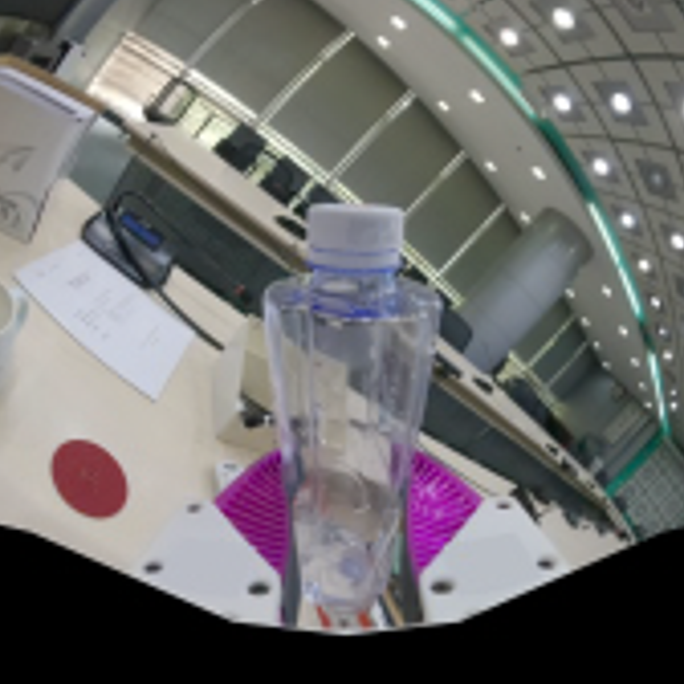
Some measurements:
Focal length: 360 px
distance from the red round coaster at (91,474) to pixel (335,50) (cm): 545
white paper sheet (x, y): (103,315)
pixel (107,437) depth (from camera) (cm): 33
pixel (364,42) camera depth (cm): 372
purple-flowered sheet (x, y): not visible
